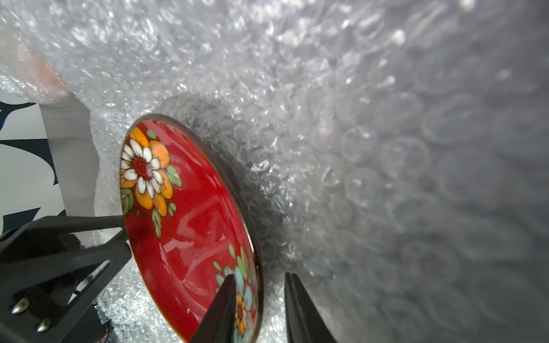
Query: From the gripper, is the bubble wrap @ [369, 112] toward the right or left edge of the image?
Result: right
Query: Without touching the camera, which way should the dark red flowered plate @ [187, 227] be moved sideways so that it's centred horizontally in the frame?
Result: right
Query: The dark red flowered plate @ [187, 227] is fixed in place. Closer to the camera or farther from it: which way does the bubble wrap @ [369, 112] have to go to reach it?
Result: farther
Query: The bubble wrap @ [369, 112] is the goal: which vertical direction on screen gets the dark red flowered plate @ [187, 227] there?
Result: up
